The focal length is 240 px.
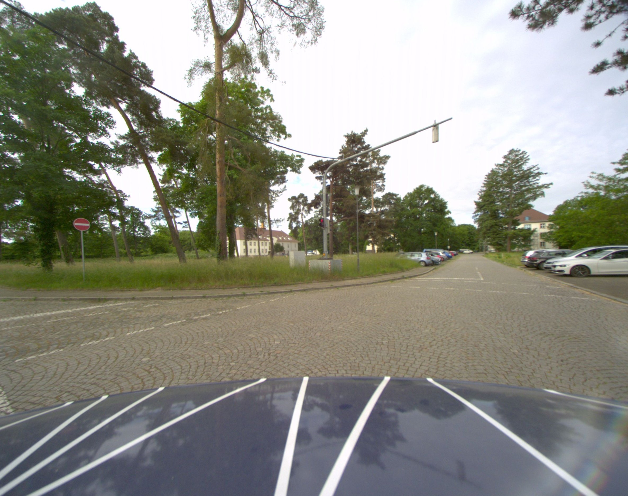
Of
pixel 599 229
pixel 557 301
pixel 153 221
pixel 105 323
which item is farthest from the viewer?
pixel 153 221

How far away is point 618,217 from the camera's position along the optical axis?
18255mm

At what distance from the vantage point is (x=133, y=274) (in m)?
11.3

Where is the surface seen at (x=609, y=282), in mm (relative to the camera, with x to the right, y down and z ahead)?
(13088, 1566, 11086)

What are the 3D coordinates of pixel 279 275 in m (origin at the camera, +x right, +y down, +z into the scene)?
(-1.79, 1.40, 12.08)

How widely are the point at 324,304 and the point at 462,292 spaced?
5369mm

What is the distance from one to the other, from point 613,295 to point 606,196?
16.7m

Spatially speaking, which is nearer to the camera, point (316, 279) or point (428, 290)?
point (428, 290)

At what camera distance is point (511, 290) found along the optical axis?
9.80 m

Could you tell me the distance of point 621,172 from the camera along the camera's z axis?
20.4m

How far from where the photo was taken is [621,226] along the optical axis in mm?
19920

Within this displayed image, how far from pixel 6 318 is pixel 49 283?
6.38 meters

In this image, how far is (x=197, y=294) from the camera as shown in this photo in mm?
9930

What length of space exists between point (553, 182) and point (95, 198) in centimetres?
9391

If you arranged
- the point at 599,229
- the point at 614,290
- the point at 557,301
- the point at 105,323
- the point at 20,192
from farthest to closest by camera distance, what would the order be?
the point at 599,229 > the point at 20,192 > the point at 614,290 > the point at 557,301 > the point at 105,323

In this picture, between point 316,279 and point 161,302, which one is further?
point 316,279

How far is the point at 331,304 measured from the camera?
25.3 ft

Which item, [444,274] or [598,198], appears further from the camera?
[598,198]

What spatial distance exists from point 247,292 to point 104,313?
4839 mm

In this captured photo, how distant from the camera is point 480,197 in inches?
3172

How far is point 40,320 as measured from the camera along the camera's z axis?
6416mm

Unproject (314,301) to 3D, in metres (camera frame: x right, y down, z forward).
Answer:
(-0.01, 1.86, 8.24)

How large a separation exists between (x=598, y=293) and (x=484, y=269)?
1103cm
